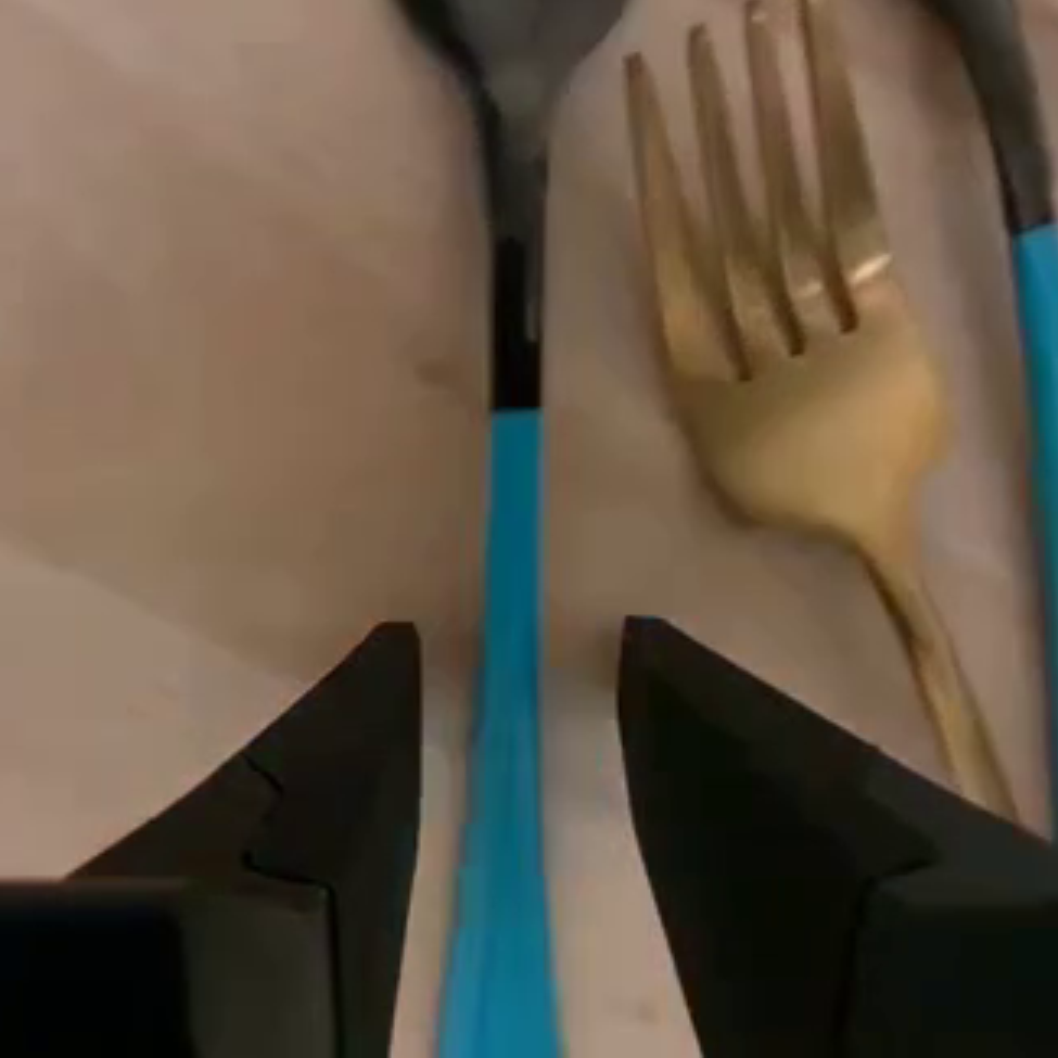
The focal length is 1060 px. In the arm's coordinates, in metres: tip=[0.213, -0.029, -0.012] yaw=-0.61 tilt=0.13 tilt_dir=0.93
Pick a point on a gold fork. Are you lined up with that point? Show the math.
Gold fork: at (825, 375)
Going straight down, the gripper lands at: (532, 655)
Gap right in the picture ≈ 0.027 m
Gap up in the picture ≈ 0.029 m
Picture right, in the arm's axes = (cos(yaw), sin(yaw)) = (cos(-0.61), sin(-0.61)) = (0.820, -0.573)
Picture up, in the arm's axes = (-sin(yaw), cos(yaw)) = (0.573, 0.820)
Move = gap right × picture right + gap up × picture up = 0.027 × (0.820, -0.573) + 0.029 × (0.573, 0.820) = (0.039, 0.008) m
Goal = tip + move = (0.213, -0.029) + (0.039, 0.008) = (0.252, -0.021) m
Length of the move = √(0.039² + 0.008²) = 0.040 m
Lined up (within 0.02 m)? 0.040 ≥ 0.02, so no
